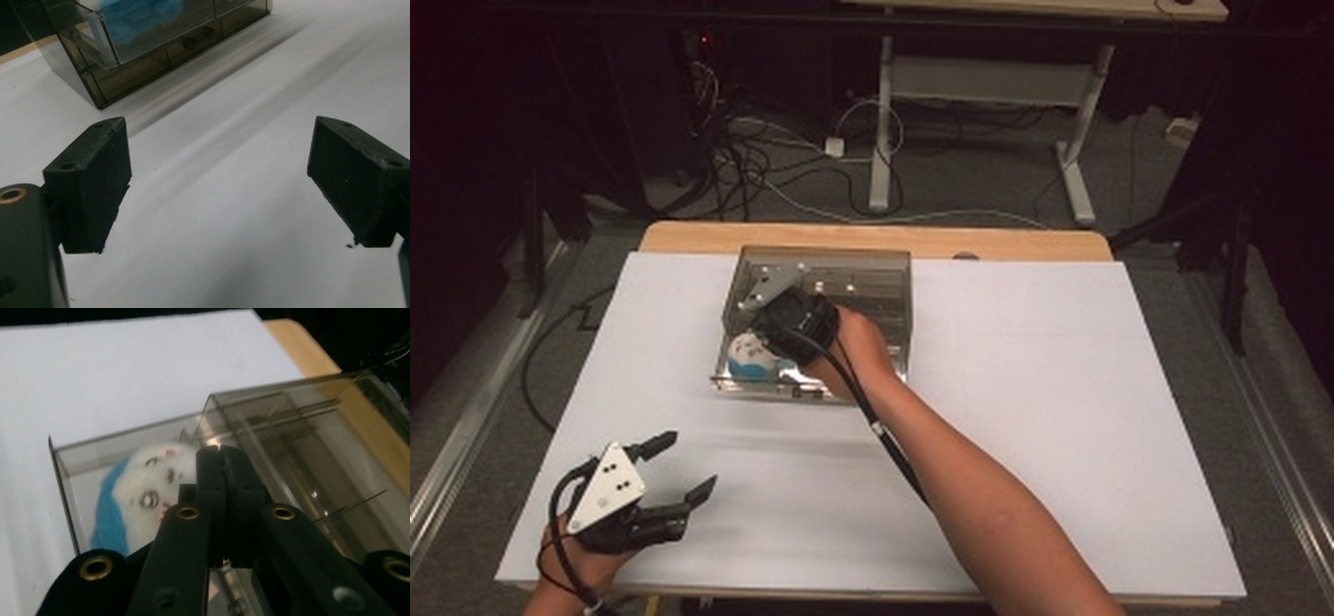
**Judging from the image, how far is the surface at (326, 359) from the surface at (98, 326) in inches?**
~12.7 inches

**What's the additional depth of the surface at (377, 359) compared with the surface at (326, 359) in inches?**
~43.5 inches

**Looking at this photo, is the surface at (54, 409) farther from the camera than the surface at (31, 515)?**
yes

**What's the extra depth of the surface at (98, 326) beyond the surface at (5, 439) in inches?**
~3.5 inches

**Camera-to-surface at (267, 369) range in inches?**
~13.5 inches

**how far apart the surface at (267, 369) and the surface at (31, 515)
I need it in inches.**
~11.5 inches

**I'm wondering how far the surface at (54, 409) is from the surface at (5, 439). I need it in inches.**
~1.8 inches

